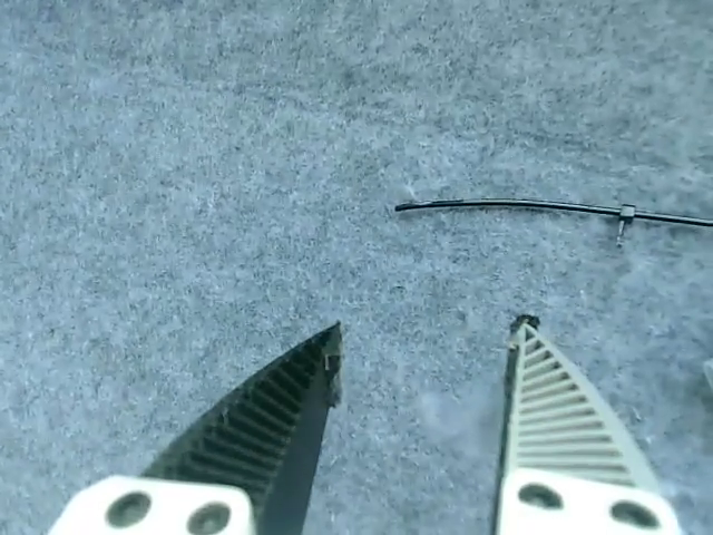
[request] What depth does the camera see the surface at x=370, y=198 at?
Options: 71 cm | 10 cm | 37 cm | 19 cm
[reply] 19 cm
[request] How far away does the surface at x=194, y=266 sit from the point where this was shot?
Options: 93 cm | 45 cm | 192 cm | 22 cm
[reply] 22 cm
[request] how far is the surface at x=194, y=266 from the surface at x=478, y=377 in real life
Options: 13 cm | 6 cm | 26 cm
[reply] 13 cm
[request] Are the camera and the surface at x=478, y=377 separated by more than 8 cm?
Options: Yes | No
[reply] Yes
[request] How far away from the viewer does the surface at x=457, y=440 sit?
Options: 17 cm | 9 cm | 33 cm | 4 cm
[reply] 17 cm
